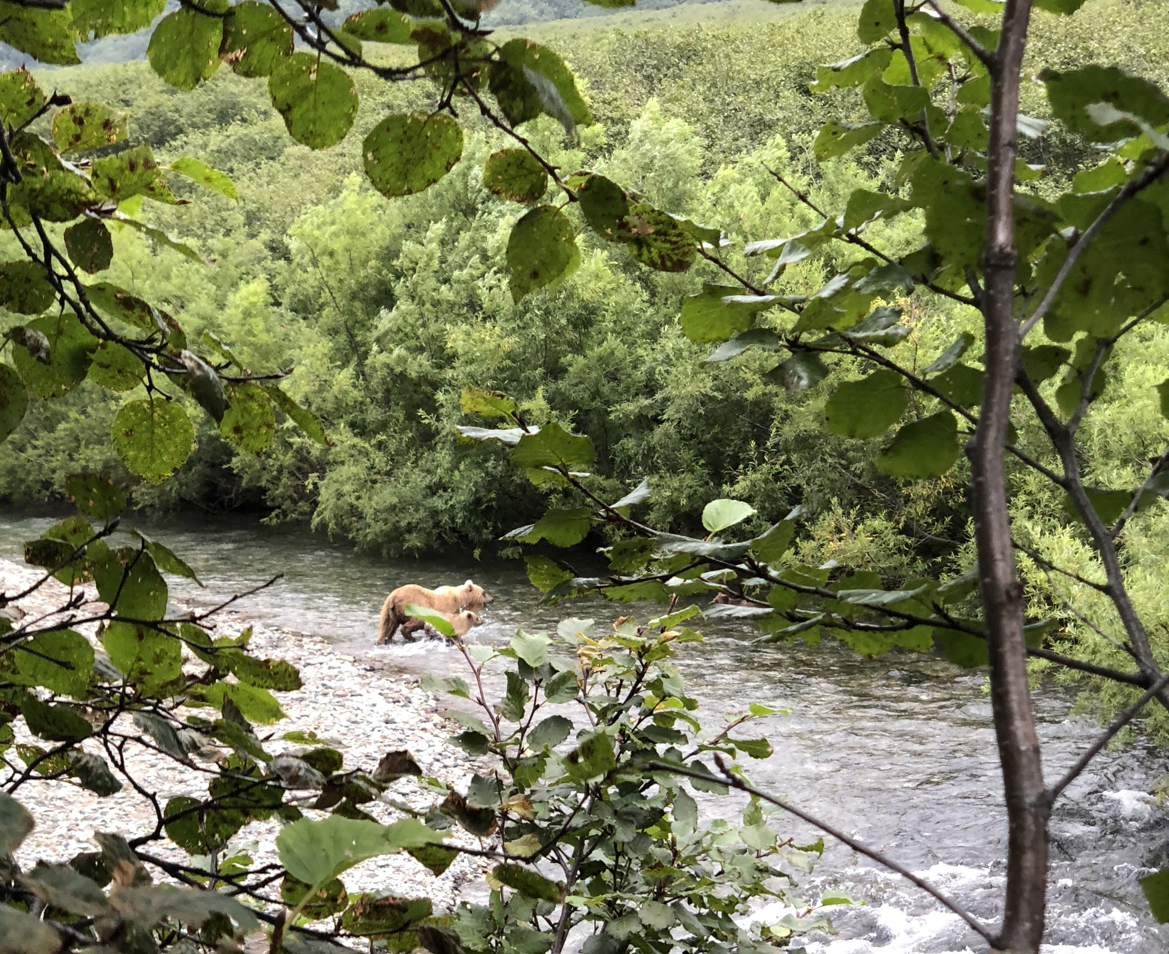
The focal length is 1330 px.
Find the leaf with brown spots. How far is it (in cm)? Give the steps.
Position in the image: (88, 127)
Edge pixels: (53, 130), (125, 123)
Apparent size = √((125 − 53)² + (130 − 123)²) = 72 px
Actual size ≈ 5.4 cm
Distance from the camera = focal length × actual size ÷ apparent size = 1330 × 5.4 ÷ 72 = 99.8 cm
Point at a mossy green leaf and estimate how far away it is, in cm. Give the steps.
Position in the image: (410, 152)
Edge pixels: (366, 172), (460, 129)
Apparent size = √((460 − 366)² + (172 − 129)²) = 103 px
Actual size ≈ 6.4 cm
Distance from the camera = focal length × actual size ÷ apparent size = 1330 × 6.4 ÷ 103 = 82.6 cm
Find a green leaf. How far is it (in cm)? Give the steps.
Position in the image: (344, 844)
Edge pixels: (279, 853), (443, 835)
Apparent size = √((443 − 279)² + (853 − 835)²) = 165 px
Actual size ≈ 7.0 cm
Distance from the camera = focal length × actual size ÷ apparent size = 1330 × 7.0 ÷ 165 = 56.4 cm
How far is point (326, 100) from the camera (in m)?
0.85
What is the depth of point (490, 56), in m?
0.74
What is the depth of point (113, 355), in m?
1.00
